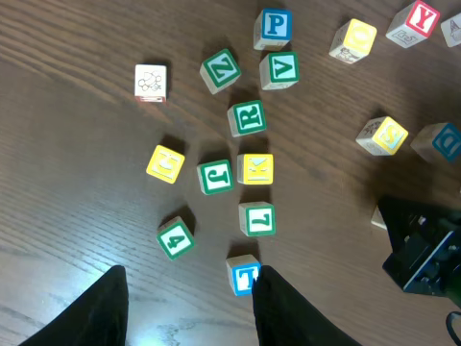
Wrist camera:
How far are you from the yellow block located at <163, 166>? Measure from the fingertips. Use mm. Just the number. 216
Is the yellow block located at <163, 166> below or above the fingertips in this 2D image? above
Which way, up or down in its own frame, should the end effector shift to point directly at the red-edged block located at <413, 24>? up
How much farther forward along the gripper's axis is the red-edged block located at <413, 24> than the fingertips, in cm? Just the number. 28.5
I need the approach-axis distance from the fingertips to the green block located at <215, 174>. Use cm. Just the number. 20.7
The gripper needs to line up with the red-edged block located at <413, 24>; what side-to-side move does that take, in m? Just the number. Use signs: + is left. -0.233
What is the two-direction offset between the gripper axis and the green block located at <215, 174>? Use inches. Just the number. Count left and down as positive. -1.1, 2.6
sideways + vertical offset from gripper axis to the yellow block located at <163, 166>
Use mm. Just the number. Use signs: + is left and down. 24, 57
